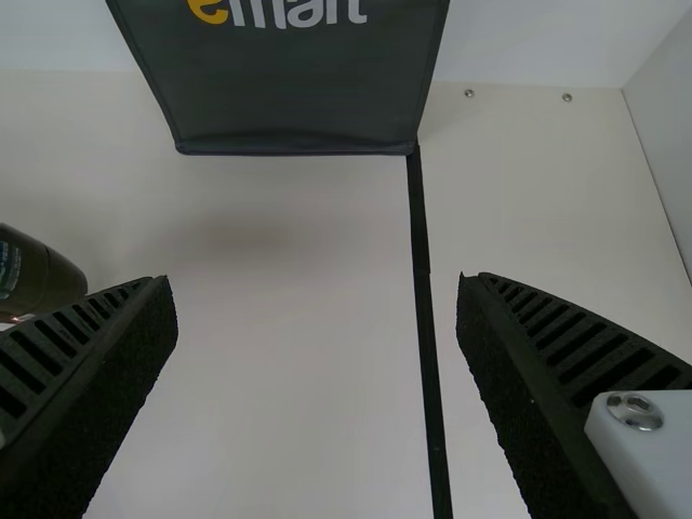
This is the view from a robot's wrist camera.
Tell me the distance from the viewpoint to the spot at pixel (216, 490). 37.1cm
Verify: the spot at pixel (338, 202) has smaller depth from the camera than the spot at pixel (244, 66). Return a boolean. false
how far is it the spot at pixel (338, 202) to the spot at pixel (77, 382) 43.8cm
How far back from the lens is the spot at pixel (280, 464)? 38.2cm
